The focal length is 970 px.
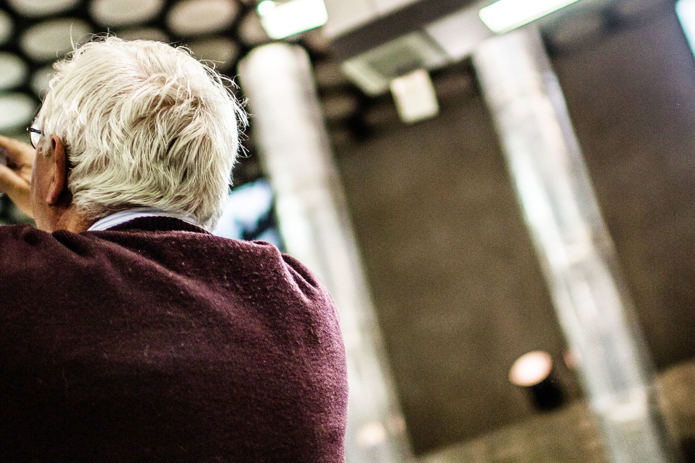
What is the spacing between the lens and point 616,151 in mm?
9576

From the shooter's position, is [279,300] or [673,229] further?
[673,229]

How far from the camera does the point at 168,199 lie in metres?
1.34

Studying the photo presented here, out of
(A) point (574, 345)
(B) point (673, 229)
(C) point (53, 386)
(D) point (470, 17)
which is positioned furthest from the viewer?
(B) point (673, 229)

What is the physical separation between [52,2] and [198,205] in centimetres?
696

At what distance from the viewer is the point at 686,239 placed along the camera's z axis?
904 cm

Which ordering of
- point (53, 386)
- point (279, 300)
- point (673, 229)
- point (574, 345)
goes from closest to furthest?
point (53, 386), point (279, 300), point (574, 345), point (673, 229)

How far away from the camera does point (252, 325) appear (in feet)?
4.07

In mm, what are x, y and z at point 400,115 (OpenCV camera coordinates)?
(579, -1279, 10572)

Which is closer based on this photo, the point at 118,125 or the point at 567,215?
the point at 118,125

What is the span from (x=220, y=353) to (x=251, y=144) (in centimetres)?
774

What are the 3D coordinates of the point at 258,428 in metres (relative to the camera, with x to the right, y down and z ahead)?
(-0.11, 0.24, 1.20)

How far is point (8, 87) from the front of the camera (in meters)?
8.73

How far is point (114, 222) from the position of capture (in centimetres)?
130

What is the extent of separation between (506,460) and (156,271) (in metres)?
8.28

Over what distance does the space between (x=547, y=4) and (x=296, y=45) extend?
4.09 m

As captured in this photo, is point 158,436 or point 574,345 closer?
point 158,436

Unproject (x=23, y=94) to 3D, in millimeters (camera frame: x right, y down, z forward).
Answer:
(-3001, -1277, 8942)

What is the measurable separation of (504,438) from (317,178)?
10.8ft

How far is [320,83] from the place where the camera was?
9846 millimetres

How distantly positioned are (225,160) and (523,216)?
8.63 m

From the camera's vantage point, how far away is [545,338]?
9395 mm

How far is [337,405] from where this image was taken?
1343mm
